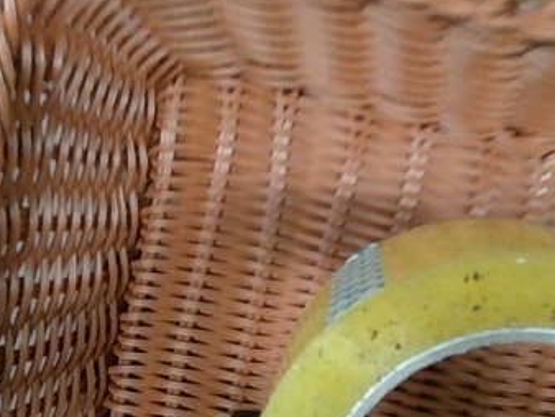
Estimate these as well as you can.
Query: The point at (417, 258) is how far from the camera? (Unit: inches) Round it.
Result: 5
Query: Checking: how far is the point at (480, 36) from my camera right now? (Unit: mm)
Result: 171
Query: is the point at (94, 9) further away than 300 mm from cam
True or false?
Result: False.
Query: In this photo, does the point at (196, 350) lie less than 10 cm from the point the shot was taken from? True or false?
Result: False.
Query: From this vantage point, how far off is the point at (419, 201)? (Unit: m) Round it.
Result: 0.22
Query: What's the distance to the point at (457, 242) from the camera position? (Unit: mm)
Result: 132
